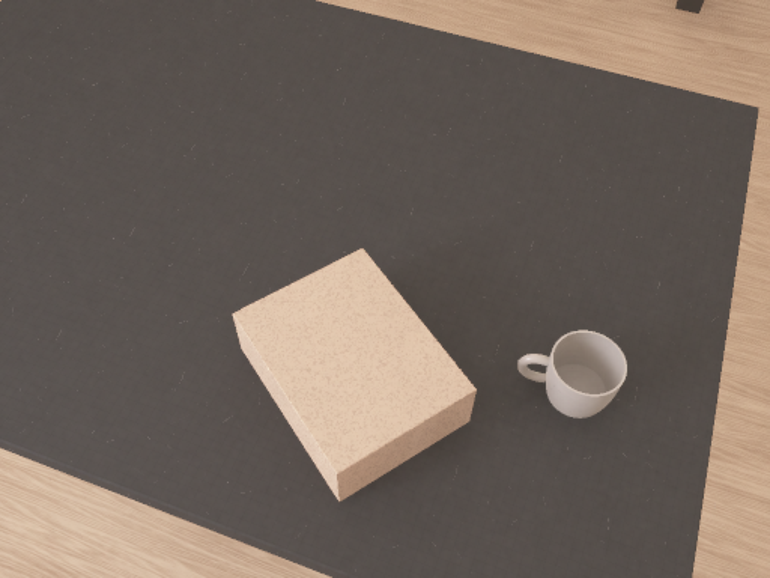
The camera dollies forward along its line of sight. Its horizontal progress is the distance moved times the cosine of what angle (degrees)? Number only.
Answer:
55
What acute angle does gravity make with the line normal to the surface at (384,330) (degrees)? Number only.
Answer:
0
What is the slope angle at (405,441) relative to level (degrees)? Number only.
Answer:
89
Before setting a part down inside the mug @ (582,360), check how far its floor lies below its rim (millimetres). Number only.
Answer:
57
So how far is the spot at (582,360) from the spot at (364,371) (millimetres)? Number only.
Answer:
249
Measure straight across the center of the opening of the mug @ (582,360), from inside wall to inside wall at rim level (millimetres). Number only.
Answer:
72
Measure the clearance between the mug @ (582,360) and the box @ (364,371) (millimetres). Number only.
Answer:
68
